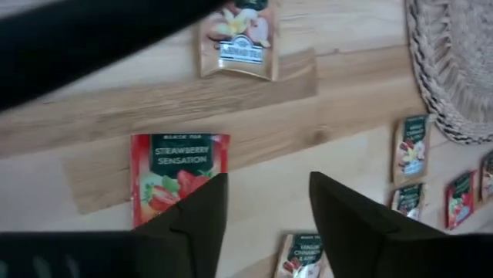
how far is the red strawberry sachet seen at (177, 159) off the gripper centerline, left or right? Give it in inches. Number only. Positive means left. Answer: 2.3
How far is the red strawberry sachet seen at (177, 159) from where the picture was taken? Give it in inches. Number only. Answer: 6.6
